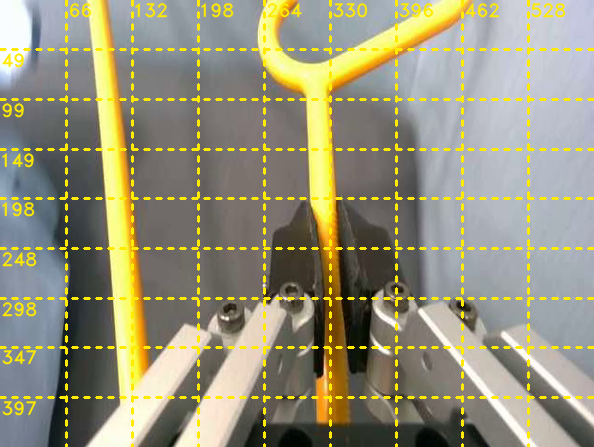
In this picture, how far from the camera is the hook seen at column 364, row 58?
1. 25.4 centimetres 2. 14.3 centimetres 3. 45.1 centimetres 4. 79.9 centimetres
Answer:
2.
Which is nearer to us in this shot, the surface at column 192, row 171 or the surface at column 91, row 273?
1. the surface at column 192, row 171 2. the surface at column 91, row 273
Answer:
2.
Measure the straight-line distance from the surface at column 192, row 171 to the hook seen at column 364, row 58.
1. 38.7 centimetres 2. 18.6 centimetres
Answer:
2.
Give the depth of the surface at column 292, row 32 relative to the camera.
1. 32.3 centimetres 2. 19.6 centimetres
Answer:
1.
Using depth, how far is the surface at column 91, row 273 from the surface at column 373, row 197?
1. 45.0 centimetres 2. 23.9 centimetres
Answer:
2.
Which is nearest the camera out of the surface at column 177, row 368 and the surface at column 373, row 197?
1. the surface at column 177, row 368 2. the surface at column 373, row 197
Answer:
1.
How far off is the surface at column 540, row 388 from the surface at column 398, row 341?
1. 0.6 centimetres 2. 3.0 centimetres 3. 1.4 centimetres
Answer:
2.
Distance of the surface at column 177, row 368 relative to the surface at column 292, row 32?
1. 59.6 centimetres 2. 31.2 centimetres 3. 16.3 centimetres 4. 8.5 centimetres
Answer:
2.
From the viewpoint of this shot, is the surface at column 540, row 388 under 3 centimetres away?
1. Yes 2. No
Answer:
2.
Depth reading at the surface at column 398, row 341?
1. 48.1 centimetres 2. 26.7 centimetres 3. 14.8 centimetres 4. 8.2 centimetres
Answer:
4.
